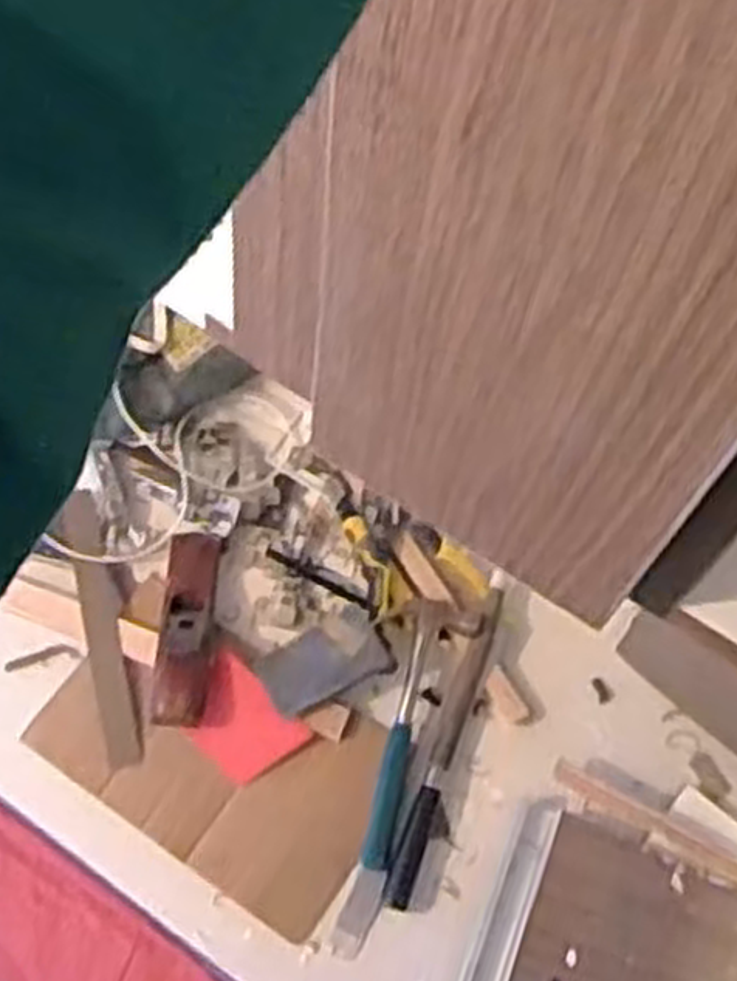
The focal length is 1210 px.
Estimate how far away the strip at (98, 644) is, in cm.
116.9
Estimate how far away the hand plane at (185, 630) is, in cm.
114.2
